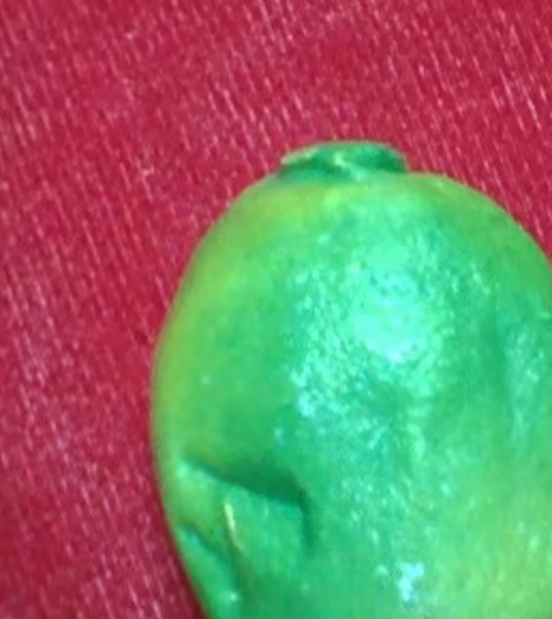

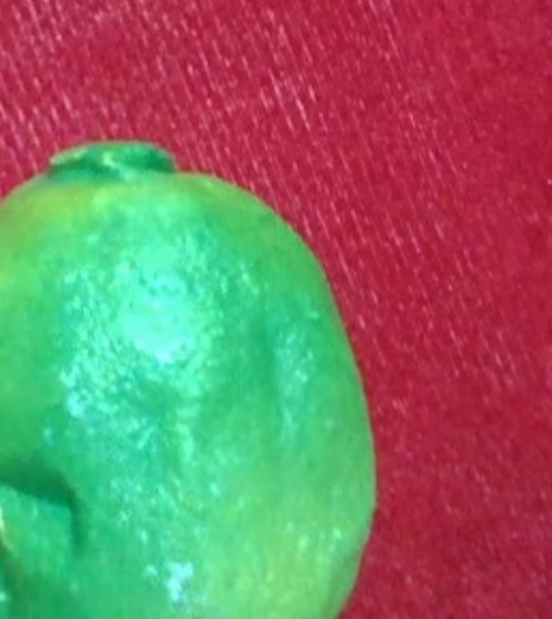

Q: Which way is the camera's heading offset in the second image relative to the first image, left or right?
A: right
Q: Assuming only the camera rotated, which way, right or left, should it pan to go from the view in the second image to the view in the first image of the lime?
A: left
